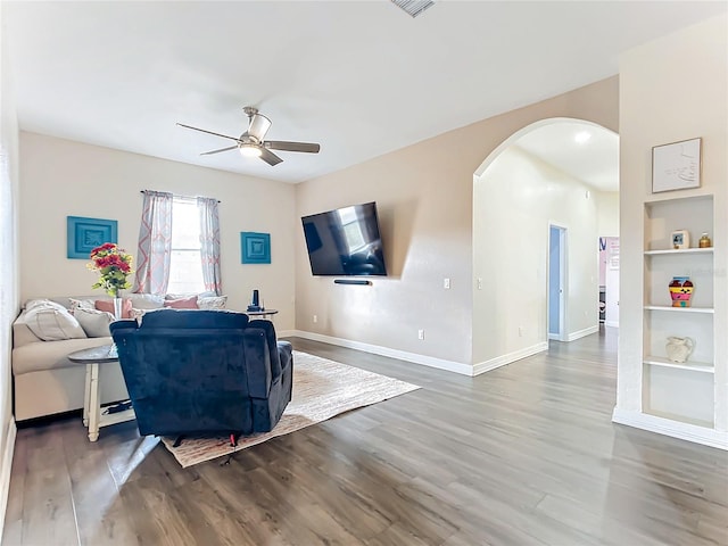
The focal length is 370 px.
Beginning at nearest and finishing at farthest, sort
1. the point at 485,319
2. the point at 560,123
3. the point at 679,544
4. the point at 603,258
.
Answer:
the point at 679,544
the point at 560,123
the point at 485,319
the point at 603,258

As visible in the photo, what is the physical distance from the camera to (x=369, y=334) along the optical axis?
226 inches

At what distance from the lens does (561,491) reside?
2066 millimetres

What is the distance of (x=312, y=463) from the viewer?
93.8 inches

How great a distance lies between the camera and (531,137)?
479 centimetres

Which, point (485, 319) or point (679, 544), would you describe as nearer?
point (679, 544)

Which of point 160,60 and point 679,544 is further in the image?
point 160,60

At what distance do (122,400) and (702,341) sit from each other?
4823 mm

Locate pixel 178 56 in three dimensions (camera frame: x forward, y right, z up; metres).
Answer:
(2.91, -1.48, 1.72)

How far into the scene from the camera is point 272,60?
2.99 m

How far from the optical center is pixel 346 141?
4.89m

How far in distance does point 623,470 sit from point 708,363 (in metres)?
1.17

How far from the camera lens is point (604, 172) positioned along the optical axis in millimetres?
6332

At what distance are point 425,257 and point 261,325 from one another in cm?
297

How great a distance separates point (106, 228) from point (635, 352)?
20.5 feet

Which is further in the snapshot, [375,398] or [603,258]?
[603,258]

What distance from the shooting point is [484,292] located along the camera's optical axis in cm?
460

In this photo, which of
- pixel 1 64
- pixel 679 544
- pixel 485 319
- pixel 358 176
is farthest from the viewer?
pixel 358 176

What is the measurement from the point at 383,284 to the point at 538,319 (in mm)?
2484

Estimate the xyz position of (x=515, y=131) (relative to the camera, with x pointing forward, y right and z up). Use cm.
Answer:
(392, 162, 151)

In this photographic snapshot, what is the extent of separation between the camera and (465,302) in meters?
4.46

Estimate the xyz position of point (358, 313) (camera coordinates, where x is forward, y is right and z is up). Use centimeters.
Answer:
(591, -8, -65)

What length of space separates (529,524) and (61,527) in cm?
228
